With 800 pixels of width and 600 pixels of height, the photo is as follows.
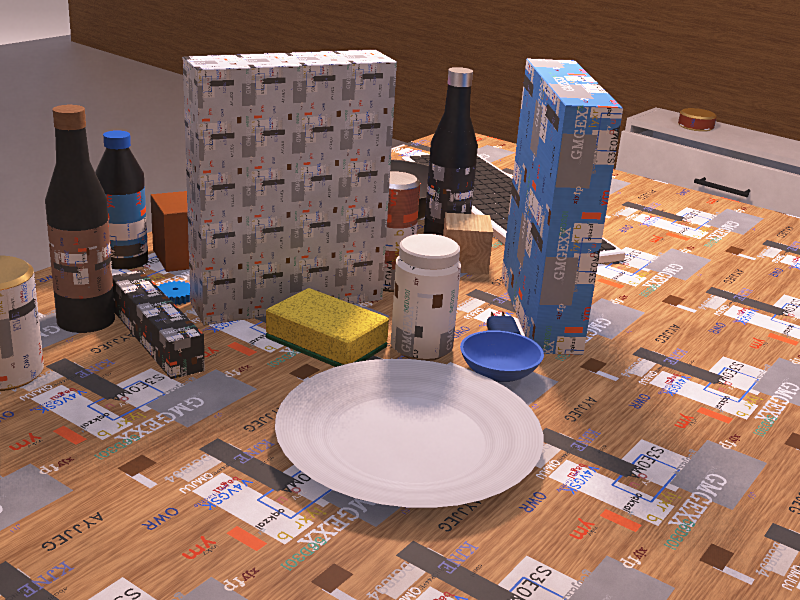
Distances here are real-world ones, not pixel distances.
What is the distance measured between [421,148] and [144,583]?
43.62 inches

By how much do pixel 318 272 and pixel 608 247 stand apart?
0.414 meters

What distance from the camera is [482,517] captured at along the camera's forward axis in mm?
822

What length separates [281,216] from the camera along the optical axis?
1.073m

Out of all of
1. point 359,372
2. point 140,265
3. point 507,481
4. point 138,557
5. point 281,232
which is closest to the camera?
point 138,557

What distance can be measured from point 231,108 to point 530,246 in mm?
349

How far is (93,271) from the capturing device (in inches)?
40.72

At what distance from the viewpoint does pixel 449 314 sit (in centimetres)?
103.1

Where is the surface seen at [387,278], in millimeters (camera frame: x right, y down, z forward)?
(-15, -25, 1183)

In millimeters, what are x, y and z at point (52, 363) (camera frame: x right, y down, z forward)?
(-343, 63, 999)

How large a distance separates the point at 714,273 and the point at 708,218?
0.686ft

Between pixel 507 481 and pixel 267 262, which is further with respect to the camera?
pixel 267 262

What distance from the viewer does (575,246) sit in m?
1.026

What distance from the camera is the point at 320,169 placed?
1069 mm

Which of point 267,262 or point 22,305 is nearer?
point 22,305

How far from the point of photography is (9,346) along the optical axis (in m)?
0.928

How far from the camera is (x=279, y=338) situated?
41.79 inches
